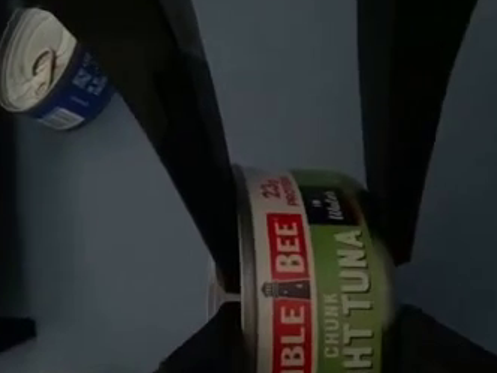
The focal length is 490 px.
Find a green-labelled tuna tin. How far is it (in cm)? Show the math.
Pixel: (316, 261)
Opposite edges: (243, 329), (389, 325)
Size in the image = sqrt((389 - 243)**2 + (329 - 325)**2) = 146 px
True size ~ 2.9 cm
Depth = focal length * true size / size in the image = 490 * 2.9 / 146 = 9.7 cm
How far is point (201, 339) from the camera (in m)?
0.086
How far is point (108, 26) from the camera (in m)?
0.076
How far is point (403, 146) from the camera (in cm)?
8.8
